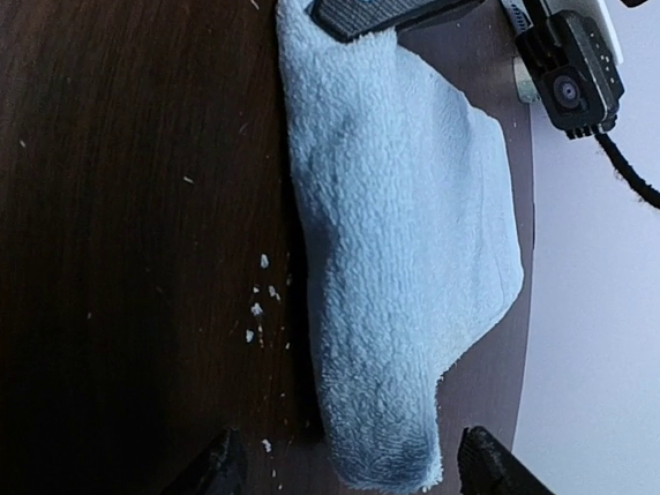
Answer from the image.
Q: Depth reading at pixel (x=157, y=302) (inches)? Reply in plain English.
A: About 3.6 inches from the camera.
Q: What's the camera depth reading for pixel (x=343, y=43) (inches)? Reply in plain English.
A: Around 4.3 inches.
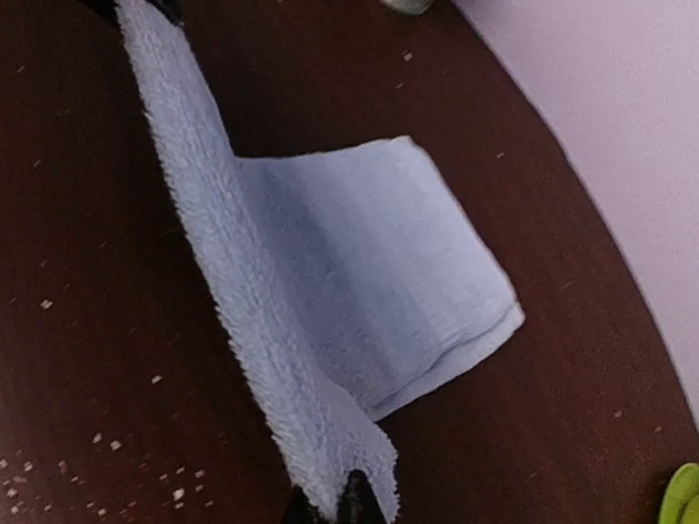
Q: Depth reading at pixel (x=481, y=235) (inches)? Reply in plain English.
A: About 14.7 inches from the camera.
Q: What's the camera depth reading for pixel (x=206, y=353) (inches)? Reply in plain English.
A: Around 9.5 inches.
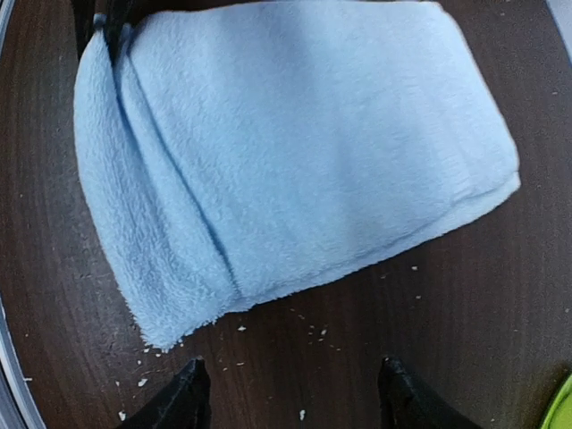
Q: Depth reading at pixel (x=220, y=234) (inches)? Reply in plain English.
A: About 5.6 inches from the camera.
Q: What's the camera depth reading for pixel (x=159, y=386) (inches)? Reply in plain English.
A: Around 5.8 inches.
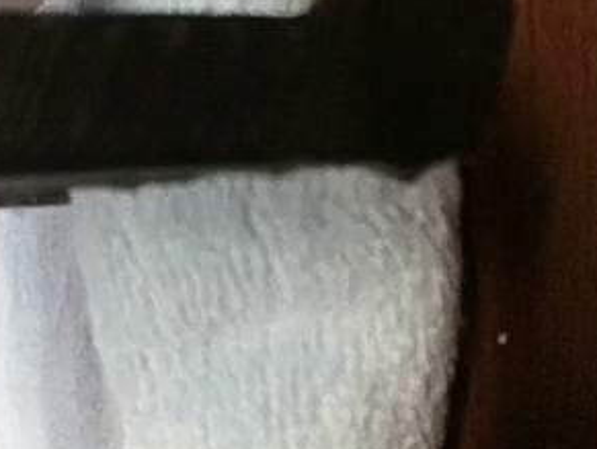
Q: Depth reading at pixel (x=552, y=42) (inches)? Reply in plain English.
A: About 2.9 inches from the camera.
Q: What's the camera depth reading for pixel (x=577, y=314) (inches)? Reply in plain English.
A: Around 2.9 inches.
